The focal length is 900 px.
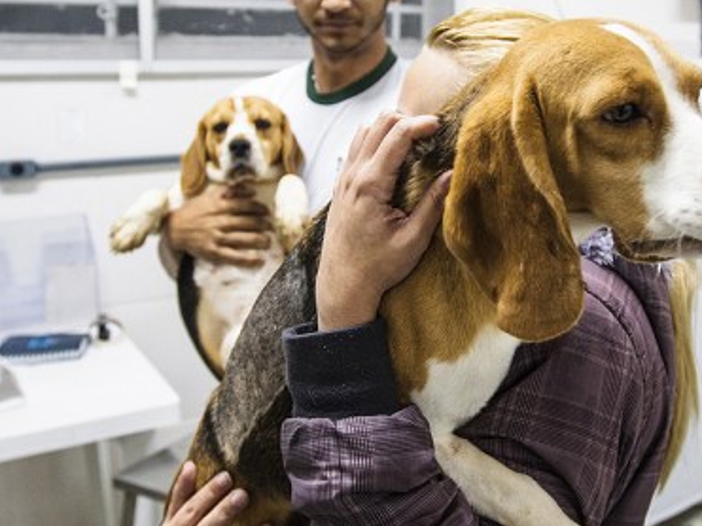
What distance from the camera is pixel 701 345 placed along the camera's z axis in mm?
3363

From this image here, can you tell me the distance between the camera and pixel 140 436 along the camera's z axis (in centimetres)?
254

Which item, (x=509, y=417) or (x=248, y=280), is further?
(x=248, y=280)

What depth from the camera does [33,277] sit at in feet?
9.30

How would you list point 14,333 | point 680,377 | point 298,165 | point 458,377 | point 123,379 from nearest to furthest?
point 458,377 < point 680,377 < point 298,165 < point 123,379 < point 14,333

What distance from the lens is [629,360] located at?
1.00 meters

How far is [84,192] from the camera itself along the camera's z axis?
9.49 ft

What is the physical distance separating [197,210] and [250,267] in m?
0.19

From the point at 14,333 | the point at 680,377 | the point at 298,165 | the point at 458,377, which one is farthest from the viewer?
the point at 14,333

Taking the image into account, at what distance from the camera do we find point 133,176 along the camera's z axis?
2969 mm

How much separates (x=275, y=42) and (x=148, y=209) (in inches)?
58.1

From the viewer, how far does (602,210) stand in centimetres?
81

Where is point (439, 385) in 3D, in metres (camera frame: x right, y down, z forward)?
(0.09, 0.13, 0.94)

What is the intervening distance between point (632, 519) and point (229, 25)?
2.62 metres

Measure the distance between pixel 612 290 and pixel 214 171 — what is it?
1.20m

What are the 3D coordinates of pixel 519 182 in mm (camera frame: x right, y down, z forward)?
(140, -67, 760)

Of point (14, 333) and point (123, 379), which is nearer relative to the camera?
point (123, 379)

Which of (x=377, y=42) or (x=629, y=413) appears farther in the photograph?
(x=377, y=42)

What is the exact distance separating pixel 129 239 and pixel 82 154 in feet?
3.28

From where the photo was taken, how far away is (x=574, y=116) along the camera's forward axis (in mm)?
770

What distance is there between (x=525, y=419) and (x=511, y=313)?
0.23 metres

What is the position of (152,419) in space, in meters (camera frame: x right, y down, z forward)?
(-0.49, 0.38, 2.16)

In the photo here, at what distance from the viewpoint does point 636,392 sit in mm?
1002
